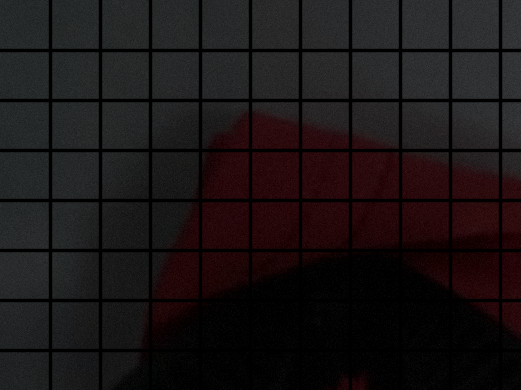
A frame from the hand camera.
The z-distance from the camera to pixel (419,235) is 129 millimetres.
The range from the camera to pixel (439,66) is 142 millimetres.
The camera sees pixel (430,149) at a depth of 148 millimetres.
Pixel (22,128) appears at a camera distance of 153 millimetres.
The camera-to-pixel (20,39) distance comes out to 147 millimetres.
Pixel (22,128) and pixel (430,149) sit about 66 millimetres from each other.
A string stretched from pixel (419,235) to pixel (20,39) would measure 69 millimetres.
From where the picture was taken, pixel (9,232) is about 163 millimetres away.
